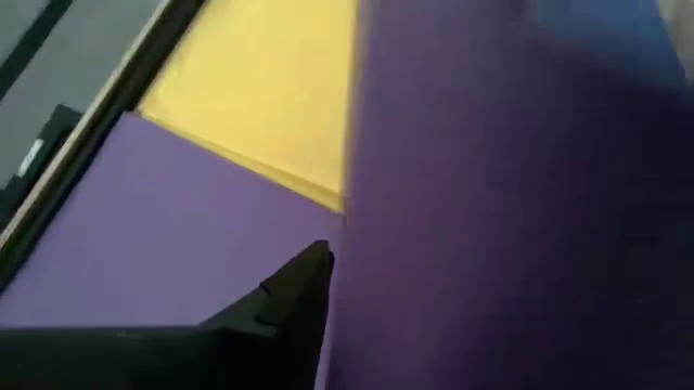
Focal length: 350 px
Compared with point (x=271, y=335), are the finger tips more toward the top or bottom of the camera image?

top

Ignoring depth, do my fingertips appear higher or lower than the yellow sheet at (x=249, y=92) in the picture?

lower

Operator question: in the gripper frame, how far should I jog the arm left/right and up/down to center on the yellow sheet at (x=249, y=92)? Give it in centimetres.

left: 11.7cm and up: 3.4cm

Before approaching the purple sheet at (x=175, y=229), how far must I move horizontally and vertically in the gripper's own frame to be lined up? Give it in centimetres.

left: 18.0cm and down: 8.8cm

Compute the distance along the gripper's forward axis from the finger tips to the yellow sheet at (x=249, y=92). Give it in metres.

about 0.291m

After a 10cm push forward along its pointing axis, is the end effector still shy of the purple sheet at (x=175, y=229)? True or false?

true

